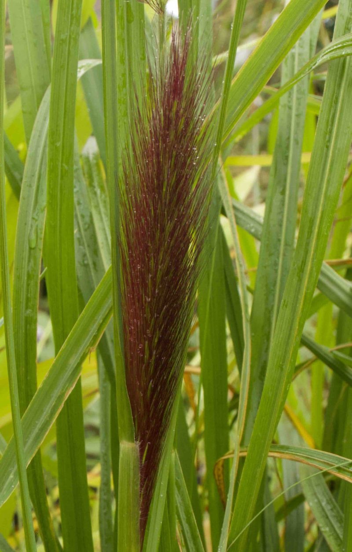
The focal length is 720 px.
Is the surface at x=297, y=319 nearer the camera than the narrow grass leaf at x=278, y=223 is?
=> Yes
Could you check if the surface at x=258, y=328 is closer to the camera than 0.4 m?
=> Yes
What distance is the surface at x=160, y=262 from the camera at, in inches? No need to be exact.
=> About 8 in.
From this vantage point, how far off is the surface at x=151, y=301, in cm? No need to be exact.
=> Somewhere near 20 cm.
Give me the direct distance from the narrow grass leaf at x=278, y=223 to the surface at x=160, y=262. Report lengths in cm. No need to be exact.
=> About 9 cm apart.
